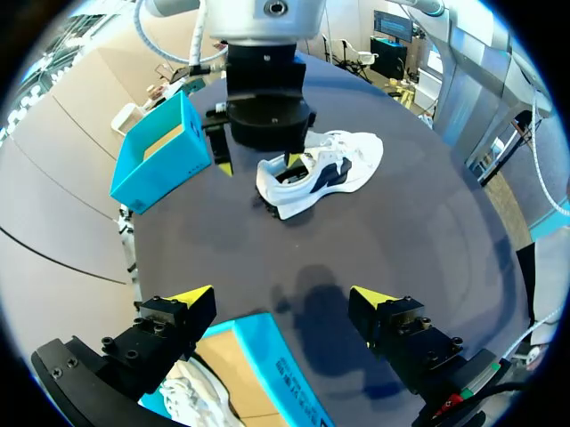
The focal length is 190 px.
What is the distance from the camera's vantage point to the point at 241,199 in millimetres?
420

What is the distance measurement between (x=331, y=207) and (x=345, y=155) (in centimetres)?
10.8

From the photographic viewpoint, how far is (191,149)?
41.8 cm

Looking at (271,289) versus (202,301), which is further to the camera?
(271,289)

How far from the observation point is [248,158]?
0.47 meters

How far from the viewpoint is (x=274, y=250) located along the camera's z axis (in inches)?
14.13

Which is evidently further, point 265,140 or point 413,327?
point 265,140

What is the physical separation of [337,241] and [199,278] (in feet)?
0.98

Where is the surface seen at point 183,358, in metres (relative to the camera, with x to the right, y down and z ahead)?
(-0.043, 0.061, 0.056)

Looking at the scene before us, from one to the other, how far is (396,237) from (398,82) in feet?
8.52

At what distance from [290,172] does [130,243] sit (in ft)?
6.37

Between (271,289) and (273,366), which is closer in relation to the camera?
(273,366)

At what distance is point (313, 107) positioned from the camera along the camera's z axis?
0.51 m

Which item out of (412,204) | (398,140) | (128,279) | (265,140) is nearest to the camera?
(265,140)

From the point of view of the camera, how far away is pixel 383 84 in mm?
1704

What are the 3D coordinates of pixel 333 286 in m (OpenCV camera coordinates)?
(0.089, 0.122, 0.310)

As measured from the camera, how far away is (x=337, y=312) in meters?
0.29

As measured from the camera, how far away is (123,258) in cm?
127.3

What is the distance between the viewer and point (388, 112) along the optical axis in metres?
0.45

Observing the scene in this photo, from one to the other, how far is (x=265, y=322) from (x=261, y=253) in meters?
0.14

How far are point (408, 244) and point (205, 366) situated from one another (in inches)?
18.97

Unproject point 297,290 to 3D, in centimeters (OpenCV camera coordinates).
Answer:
(2.5, 13.0, 32.0)

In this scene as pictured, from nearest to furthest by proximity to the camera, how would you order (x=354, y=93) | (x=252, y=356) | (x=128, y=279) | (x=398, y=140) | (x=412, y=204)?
(x=252, y=356) → (x=412, y=204) → (x=398, y=140) → (x=354, y=93) → (x=128, y=279)
